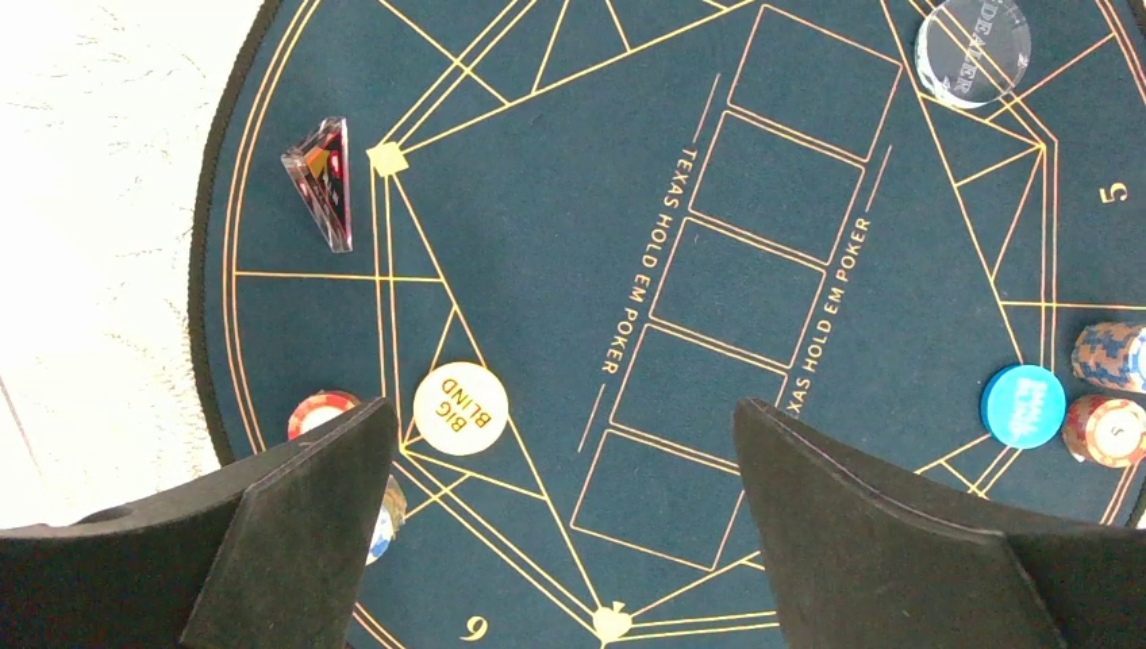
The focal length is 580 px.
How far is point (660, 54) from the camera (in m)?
0.317
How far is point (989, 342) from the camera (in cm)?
34.3
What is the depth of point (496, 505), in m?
0.323
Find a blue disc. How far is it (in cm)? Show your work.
Location: (1025, 398)
Opposite edges: (1023, 365), (1023, 448)
Apparent span = 448 - 365 = 83 px
True span ≈ 4.9 cm
Depth = focal length * true span / apparent span = 580 * 4.9 / 83 = 34.2 cm
